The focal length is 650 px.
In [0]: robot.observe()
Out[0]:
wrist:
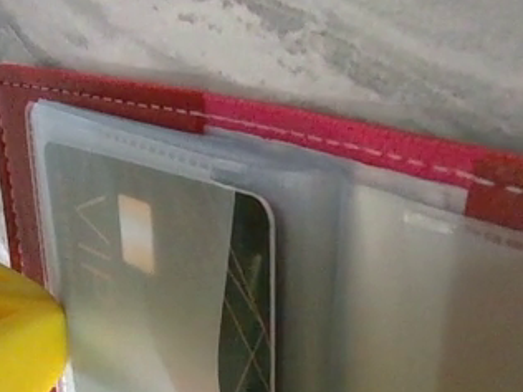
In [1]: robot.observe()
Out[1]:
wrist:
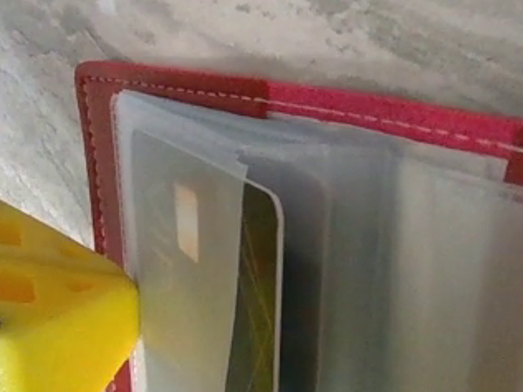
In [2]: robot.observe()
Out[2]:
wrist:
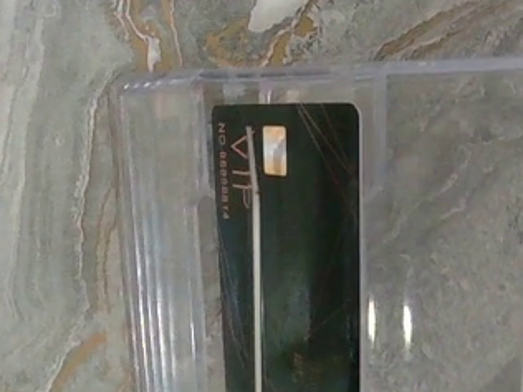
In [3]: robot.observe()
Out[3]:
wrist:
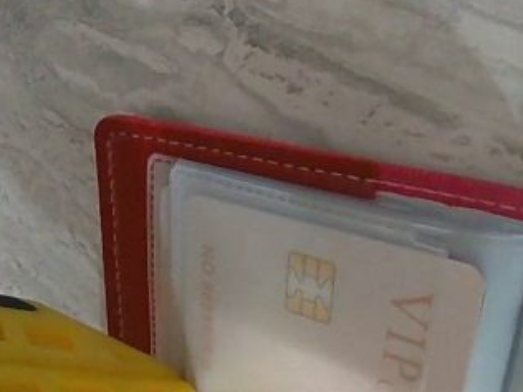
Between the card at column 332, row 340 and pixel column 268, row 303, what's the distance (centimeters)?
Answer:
1.3 centimetres
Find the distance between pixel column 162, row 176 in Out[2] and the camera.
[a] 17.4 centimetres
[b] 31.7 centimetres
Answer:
[a]
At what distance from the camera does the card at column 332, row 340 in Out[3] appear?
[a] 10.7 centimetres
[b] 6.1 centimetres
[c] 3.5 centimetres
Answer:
[a]
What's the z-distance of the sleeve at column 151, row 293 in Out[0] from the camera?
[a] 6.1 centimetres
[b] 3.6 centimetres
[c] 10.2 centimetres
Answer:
[c]
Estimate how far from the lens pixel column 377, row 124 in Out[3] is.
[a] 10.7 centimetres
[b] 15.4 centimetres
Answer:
[a]
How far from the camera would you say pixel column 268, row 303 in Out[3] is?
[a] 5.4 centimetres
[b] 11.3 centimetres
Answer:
[b]
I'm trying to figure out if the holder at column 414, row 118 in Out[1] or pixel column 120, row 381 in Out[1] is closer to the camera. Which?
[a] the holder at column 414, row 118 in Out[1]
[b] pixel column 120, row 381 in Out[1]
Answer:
[a]
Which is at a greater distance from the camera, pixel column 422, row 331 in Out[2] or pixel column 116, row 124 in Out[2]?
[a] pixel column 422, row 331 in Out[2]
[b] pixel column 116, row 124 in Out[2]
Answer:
[a]
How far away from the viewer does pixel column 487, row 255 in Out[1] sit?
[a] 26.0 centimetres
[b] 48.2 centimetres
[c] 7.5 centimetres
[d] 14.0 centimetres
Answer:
[c]
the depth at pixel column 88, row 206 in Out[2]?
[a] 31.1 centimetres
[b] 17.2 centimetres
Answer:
[b]
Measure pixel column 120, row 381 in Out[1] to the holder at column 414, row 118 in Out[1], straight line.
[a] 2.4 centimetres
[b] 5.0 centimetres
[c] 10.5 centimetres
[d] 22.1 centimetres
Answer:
[c]
